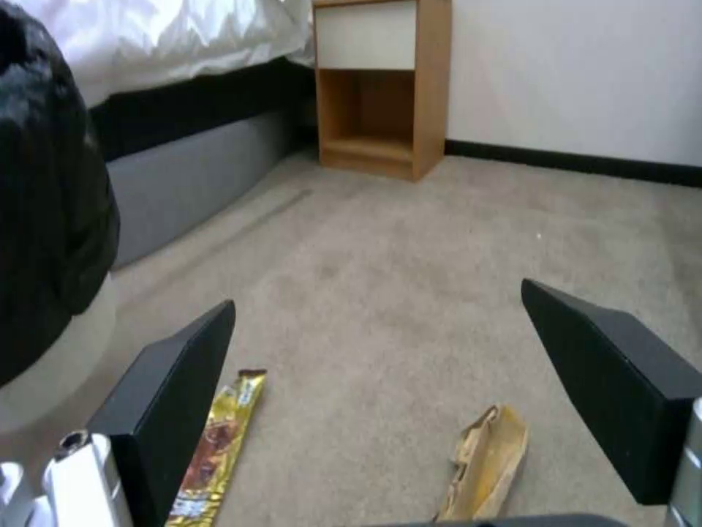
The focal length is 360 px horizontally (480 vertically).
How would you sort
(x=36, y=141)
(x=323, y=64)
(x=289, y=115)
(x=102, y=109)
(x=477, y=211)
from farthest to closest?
(x=289, y=115) > (x=323, y=64) > (x=477, y=211) > (x=102, y=109) > (x=36, y=141)

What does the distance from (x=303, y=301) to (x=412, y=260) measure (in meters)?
0.266

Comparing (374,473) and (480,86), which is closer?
(374,473)

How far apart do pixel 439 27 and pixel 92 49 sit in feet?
3.192

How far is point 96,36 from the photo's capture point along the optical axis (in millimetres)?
688

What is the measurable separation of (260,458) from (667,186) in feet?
4.303

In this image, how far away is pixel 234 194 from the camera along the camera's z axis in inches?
44.83

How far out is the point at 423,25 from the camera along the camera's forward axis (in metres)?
1.086

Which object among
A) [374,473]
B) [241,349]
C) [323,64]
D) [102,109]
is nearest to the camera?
[374,473]

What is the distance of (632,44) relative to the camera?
3.496 feet

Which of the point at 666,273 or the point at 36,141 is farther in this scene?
the point at 666,273

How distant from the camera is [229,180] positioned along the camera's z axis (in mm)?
1112

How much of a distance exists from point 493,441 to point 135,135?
0.878 metres

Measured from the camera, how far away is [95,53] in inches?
27.08

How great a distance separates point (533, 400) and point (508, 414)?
10.7cm

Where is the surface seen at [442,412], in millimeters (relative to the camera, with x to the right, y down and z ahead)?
(129, 160, 501)

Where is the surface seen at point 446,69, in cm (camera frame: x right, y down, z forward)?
(35.0, -51.9, 130.8)

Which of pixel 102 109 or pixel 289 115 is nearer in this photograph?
pixel 102 109

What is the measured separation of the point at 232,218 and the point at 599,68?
1.187 metres

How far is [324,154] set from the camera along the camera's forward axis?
4.535 feet

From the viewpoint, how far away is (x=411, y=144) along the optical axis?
4.260 feet

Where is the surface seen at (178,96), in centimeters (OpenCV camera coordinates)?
(-43.6, -30.9, 90.7)

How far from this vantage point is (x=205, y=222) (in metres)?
1.029
